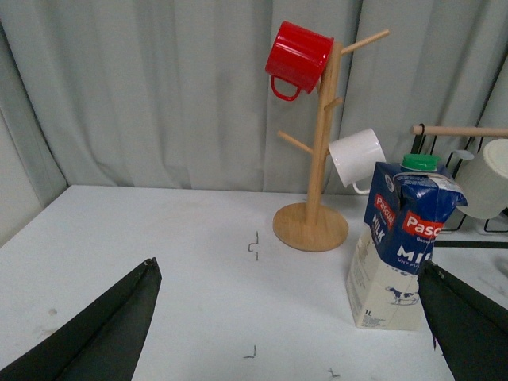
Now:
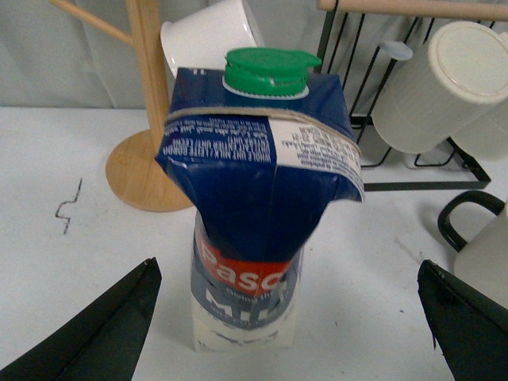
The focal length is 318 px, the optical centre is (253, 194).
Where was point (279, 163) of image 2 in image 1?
[439, 187]
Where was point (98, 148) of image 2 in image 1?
[261, 215]
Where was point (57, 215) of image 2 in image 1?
[249, 250]
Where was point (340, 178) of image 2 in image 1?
[459, 193]
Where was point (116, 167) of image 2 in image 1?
[280, 224]
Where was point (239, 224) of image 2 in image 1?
[428, 206]
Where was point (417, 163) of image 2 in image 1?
[486, 229]
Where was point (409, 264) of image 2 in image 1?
[492, 292]
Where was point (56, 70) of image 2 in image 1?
[240, 167]
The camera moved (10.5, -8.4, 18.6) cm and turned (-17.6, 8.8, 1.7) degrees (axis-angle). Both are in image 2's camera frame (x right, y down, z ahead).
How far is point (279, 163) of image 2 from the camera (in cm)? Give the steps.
In image 1: (439, 187)
Lens distortion: small
Without the rotation = (439, 187) rotated by (17.6, -8.8, -1.7) degrees = (385, 85)
Shift in x = 385 − 279 = 106 px
Pixels from centre = 385 − 253 = 132 px
Depth = (focal length × move right − pixels from centre × move ahead) ÷ shift = (318 × 10.5 − 132 × 18.6) ÷ 106 = (3339 − 2455.2) ÷ 106 = 883.8 ÷ 106 = 8.3 cm
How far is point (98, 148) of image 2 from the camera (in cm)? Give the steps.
In image 1: (261, 215)
Lens distortion: small
Without the rotation = (261, 215) rotated by (17.6, -8.8, -1.7) degrees = (210, 116)
Shift in x = 210 − 98 = 112 px
Pixels from centre = 210 − 253 = -43 px
Depth = (focal length × move right − pixels from centre × move ahead) ÷ shift = (318 × 10.5 − (-43) × 18.6) ÷ 112 = (3339 − (-799.8)) ÷ 112 = 4138.8 ÷ 112 = 37.0 cm
